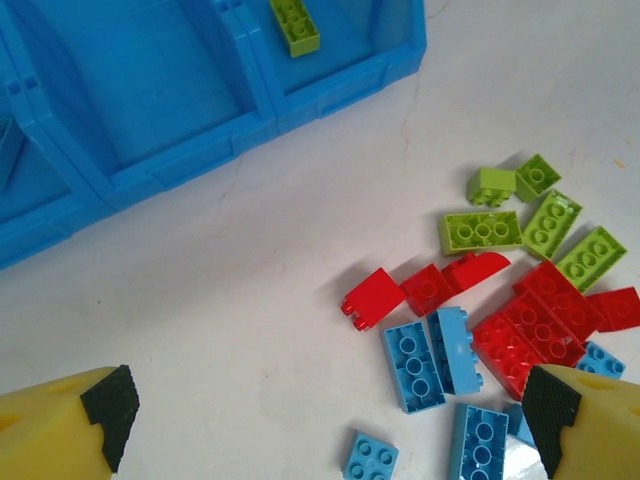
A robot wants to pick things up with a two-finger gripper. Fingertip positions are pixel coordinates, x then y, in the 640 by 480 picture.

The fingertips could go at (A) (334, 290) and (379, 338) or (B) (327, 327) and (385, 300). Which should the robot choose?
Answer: A

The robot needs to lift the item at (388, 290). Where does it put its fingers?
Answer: [[324, 325], [407, 275]]

